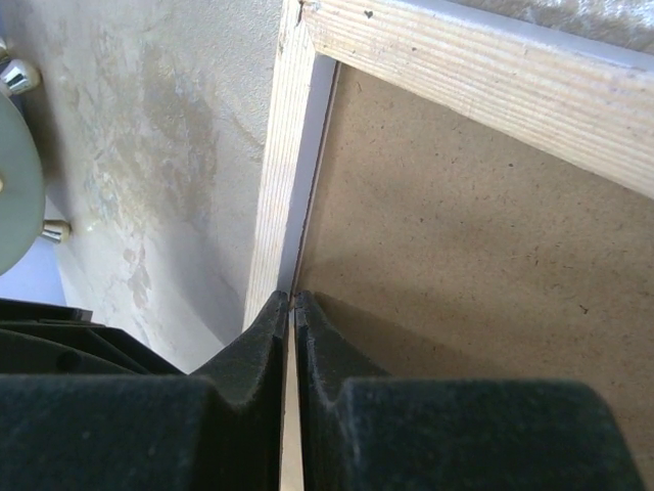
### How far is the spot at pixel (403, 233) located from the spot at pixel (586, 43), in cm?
5.5

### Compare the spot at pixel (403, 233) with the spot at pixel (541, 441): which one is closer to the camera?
spot at pixel (541, 441)

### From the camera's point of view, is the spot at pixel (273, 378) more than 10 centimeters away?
no

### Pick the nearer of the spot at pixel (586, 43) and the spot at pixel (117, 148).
spot at pixel (586, 43)

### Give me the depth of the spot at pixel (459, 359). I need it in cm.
11.6

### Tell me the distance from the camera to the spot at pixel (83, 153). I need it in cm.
33.1

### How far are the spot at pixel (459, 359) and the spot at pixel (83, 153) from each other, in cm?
32.5

